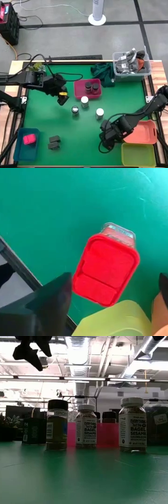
how far do the fingers have to go forward to get to the red-lidded tin at x=106, y=269
Answer in mm. No need to be exact.
24 millimeters.
Tell me the sideways distance I'd have to cover to line up with the red-lidded tin at x=106, y=269. Answer in mm. No need to be exact.
7 millimeters left.
